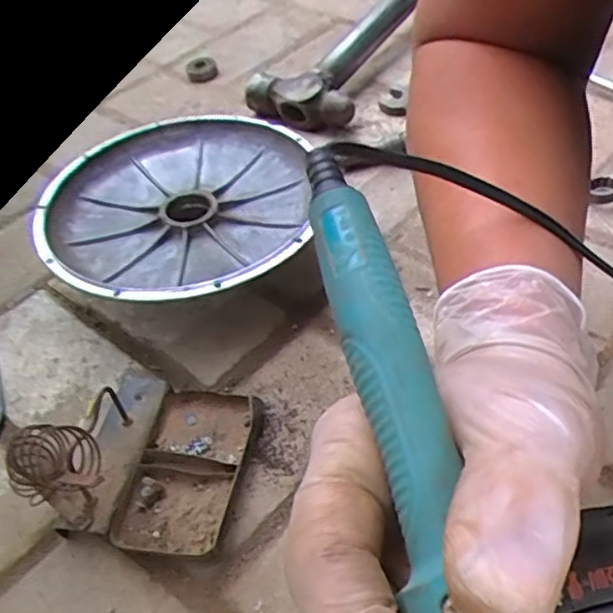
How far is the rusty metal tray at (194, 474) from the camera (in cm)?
40.2
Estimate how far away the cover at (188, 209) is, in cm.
49.3
